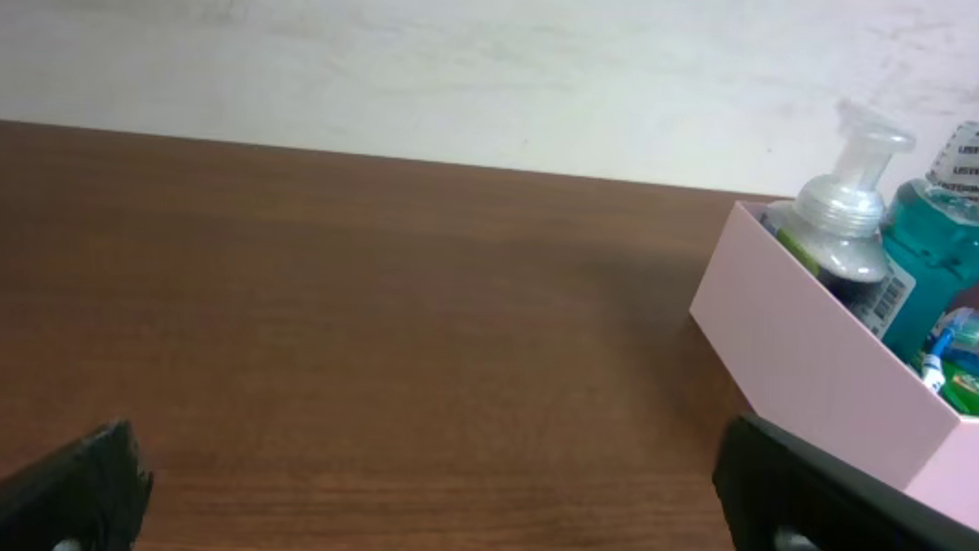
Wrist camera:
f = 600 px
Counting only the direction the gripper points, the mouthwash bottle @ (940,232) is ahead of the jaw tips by 8.4 inches.
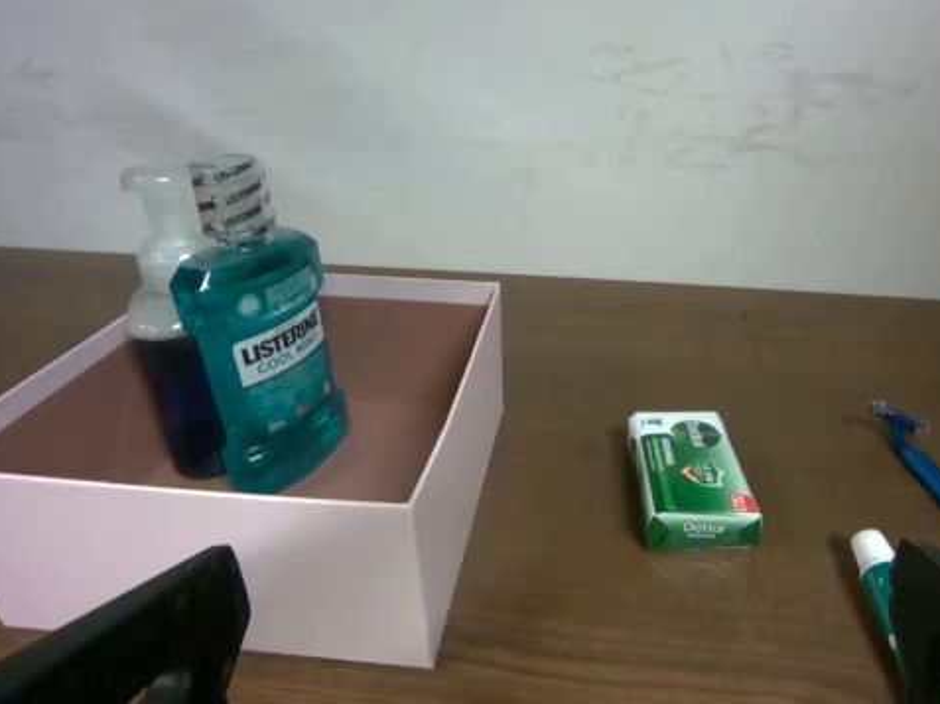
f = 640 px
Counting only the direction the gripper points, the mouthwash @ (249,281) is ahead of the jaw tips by 8.2 inches.
